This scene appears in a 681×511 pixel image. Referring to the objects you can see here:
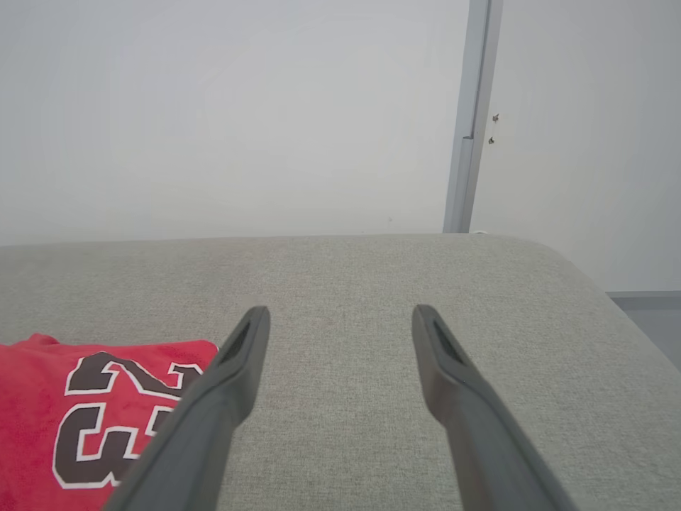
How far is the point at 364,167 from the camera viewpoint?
63.2 centimetres

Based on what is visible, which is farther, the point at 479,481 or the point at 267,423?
the point at 267,423

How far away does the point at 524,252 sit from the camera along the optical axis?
46.7cm

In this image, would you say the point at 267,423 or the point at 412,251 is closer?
the point at 267,423

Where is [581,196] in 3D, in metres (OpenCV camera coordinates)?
(0.493, -0.121, 0.721)

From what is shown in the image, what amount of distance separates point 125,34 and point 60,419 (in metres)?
0.566

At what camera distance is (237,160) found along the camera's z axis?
622 mm

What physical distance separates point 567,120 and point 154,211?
31.45 inches

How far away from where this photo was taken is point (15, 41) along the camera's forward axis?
51.6 cm

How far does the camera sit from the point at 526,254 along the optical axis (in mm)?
459

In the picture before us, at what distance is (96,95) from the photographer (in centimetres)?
56.0

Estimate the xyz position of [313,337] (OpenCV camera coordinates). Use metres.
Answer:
(-0.023, 0.071, 0.305)

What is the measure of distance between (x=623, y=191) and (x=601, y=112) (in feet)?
0.587

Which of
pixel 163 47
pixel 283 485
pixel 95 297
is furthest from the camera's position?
pixel 163 47

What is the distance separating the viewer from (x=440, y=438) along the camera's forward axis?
0.230 metres

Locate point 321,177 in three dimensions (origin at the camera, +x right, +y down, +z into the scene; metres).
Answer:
(-0.034, -0.141, 0.639)

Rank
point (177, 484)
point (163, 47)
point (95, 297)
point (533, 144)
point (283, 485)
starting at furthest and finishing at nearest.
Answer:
point (533, 144) > point (163, 47) > point (95, 297) > point (283, 485) > point (177, 484)

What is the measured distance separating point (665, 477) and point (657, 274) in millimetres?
799

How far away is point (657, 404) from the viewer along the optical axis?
0.821 feet

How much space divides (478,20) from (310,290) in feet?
1.660

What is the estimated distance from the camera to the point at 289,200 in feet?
2.164

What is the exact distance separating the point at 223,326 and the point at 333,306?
4.09 inches
